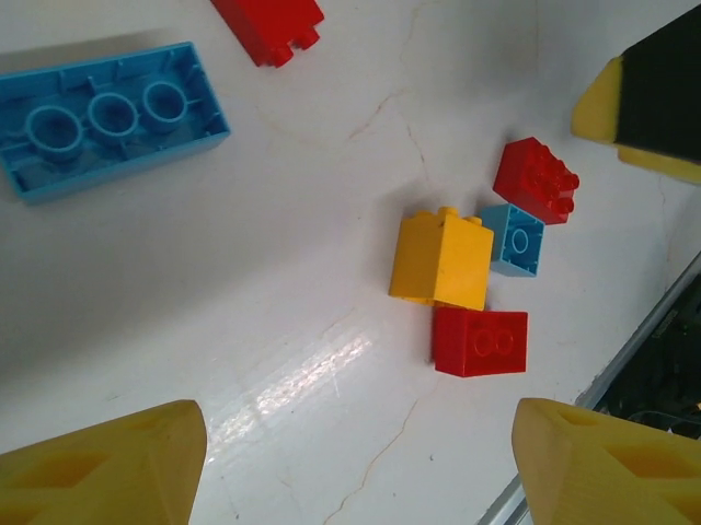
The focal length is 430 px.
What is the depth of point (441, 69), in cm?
23.1
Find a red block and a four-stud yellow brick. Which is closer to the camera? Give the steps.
Red block: at (533, 179), depth ≈ 23.7 cm
Four-stud yellow brick: at (444, 248), depth ≈ 18.6 cm
Comparison: 18.6 < 23.7
Answer: four-stud yellow brick
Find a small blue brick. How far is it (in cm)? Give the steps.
Position in the image: (517, 230)
Opposite edges: (512, 205), (512, 276)
Apparent size = 276 - 205 = 71 px
Physical size ≈ 3.9 cm
Depth = focal length · physical size / apparent size = 430 · 3.9 / 71 = 23.6 cm
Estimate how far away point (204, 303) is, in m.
0.162
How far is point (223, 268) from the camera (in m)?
0.166
